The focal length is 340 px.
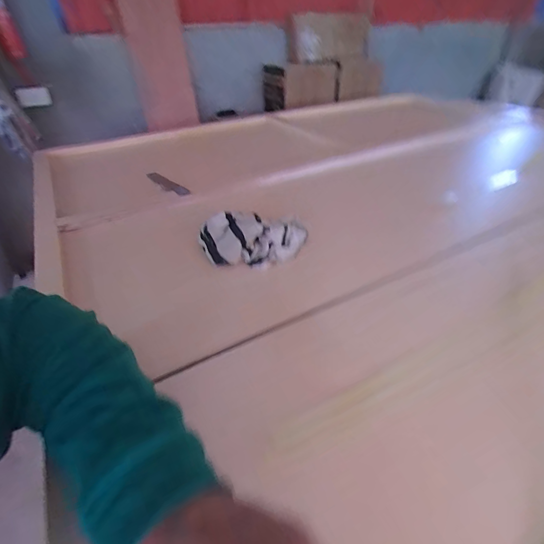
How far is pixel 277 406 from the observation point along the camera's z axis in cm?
36.3

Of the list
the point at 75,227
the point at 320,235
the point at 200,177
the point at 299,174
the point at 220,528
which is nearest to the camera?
the point at 220,528

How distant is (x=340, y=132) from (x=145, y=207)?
1133 millimetres

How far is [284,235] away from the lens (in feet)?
1.990

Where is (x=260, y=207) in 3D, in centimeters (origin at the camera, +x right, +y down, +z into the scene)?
(-2.8, -15.9, 84.6)

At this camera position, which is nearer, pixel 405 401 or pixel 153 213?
pixel 405 401

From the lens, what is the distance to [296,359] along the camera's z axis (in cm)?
41.0

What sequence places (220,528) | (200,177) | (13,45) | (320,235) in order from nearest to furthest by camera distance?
(220,528) < (320,235) < (200,177) < (13,45)

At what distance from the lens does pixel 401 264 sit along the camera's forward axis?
58.2cm

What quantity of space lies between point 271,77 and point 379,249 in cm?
173.2

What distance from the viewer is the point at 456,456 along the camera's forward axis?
1.147 ft

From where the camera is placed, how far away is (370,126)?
1.590 m

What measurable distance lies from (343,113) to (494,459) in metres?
1.481

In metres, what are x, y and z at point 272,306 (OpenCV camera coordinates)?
(0.000, 0.053, 0.529)

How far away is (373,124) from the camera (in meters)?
1.589

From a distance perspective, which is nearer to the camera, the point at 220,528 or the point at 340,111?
the point at 220,528

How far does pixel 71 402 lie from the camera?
23.0 centimetres

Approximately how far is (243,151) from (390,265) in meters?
1.076

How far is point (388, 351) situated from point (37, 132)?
1.938 metres

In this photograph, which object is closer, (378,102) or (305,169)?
(305,169)

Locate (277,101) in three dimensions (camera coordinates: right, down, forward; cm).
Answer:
(3.2, -103.8, 209.3)

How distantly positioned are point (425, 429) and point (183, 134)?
1.198m

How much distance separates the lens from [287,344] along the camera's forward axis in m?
0.427
